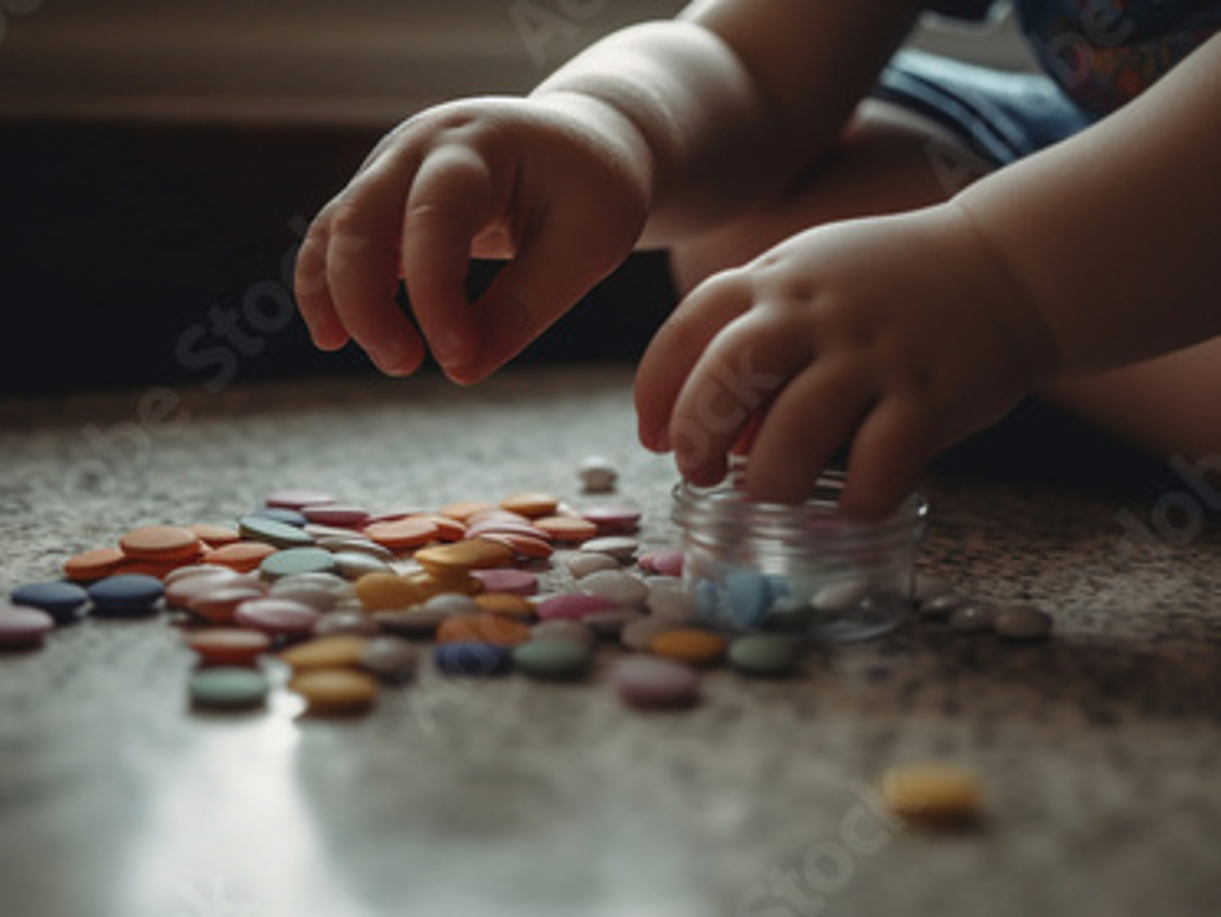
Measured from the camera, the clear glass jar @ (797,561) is 47 centimeters away.
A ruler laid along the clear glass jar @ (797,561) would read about 5 centimeters.
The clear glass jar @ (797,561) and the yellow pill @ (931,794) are 10 centimeters apart.
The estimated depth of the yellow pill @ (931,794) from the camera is 38 centimeters.
